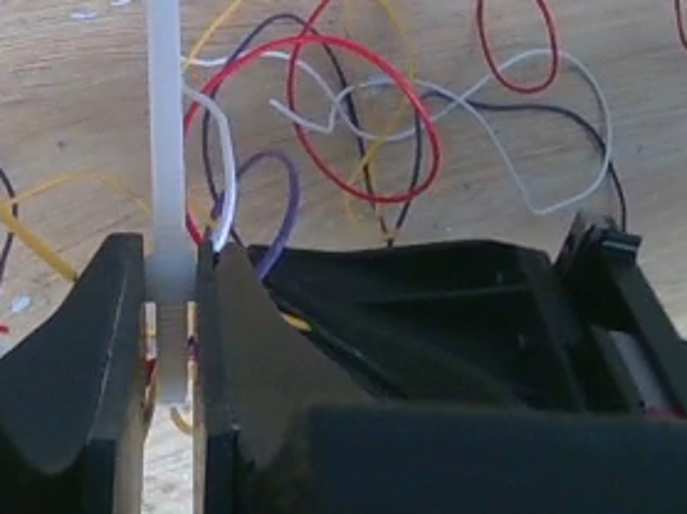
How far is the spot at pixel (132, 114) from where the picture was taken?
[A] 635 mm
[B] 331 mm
[B] 331 mm
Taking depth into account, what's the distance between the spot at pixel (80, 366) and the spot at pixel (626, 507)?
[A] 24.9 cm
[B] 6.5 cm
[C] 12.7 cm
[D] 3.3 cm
[B] 6.5 cm
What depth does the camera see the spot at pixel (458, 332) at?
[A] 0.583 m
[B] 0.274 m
[B] 0.274 m
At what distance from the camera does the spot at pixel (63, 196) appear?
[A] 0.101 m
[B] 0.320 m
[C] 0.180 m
[B] 0.320 m
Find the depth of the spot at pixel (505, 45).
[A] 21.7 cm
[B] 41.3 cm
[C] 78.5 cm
[B] 41.3 cm
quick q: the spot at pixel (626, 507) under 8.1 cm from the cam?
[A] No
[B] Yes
[B] Yes
